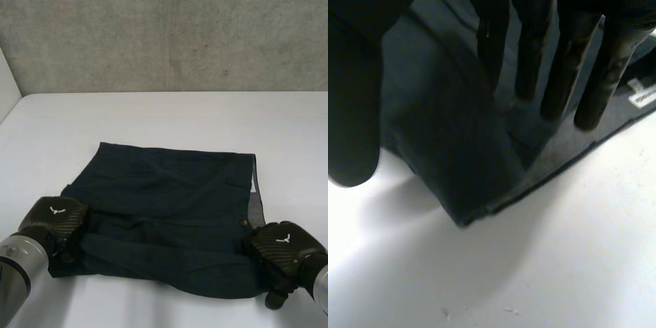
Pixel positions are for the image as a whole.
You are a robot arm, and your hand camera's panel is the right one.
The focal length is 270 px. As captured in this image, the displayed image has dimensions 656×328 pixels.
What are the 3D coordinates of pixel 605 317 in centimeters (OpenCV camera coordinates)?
(6.0, 8.2, 14.4)

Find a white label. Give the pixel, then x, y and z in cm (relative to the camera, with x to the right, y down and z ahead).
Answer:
(643, 96), at (16.6, -7.5, 29.7)

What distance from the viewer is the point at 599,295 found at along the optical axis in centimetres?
15.1

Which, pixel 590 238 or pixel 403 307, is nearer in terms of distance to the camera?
pixel 403 307

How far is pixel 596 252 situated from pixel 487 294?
7.5cm

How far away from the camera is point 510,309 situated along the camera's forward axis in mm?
133

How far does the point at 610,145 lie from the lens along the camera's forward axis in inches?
9.22

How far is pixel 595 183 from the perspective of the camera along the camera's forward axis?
204mm

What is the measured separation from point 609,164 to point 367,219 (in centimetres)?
18.1

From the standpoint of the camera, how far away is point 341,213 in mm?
141

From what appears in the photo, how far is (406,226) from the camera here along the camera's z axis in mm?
145

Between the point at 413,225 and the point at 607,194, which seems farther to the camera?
the point at 607,194

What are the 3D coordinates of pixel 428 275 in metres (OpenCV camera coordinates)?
(-0.032, 0.055, 0.133)

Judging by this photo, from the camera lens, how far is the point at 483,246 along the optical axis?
150 mm

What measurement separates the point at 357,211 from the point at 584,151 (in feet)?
0.558

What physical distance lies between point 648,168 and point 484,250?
0.535 feet

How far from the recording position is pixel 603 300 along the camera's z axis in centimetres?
15.0

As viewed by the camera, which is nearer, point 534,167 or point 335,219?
point 335,219
